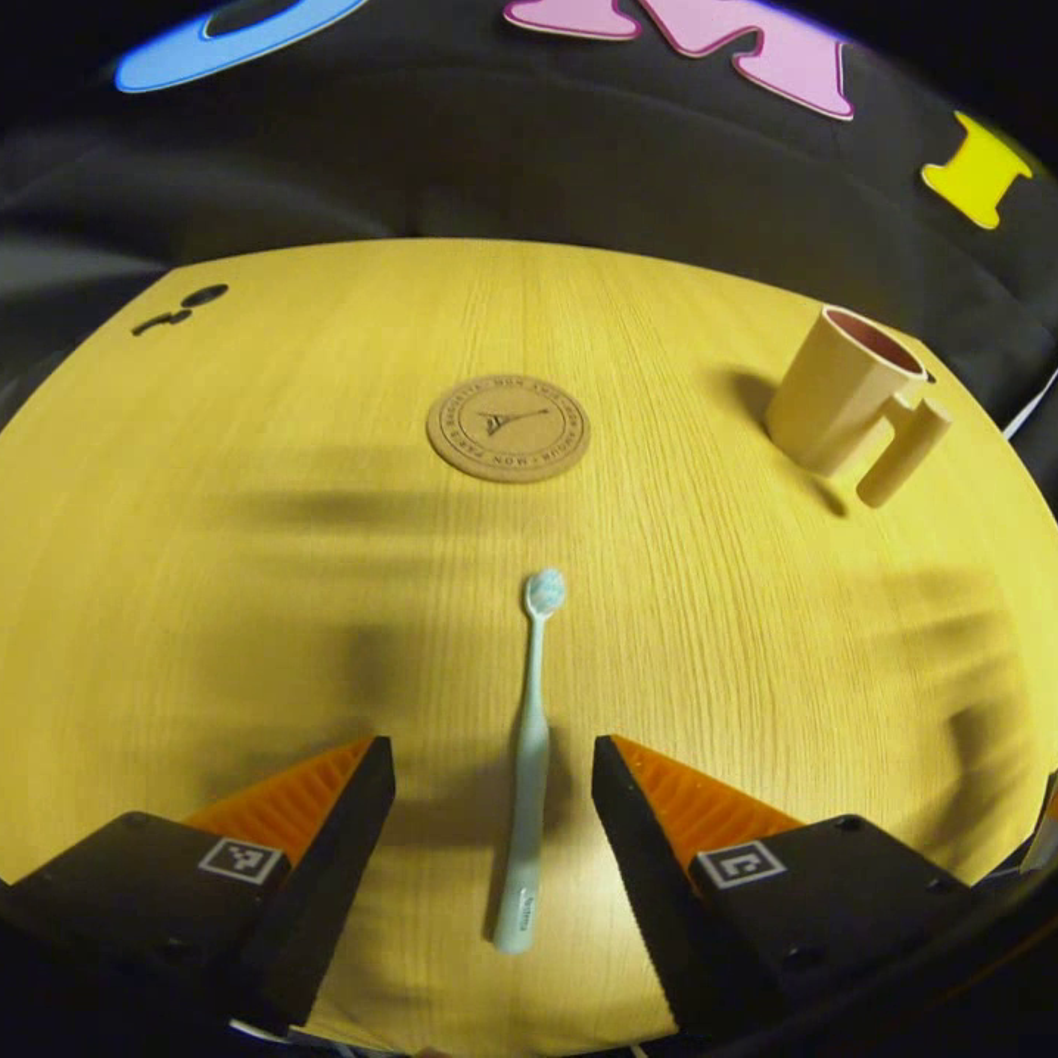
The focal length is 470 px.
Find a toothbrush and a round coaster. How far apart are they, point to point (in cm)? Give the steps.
Toothbrush: pixel (548, 584), depth ~ 19.4 cm
Round coaster: pixel (509, 429), depth ~ 25.1 cm
Difference across the image ~ 9.1 cm
Depth difference = 25.1 - 19.4 = 5.7 cm
Total distance = sqrt(difference across the image**2 + depth difference**2) = sqrt(9.1**2 + 5.7**2) = 10.7 cm
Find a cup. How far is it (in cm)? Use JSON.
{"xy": [849, 389], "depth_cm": 20.0}
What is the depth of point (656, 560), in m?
0.208
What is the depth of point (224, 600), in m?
0.185
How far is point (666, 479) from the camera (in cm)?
23.8
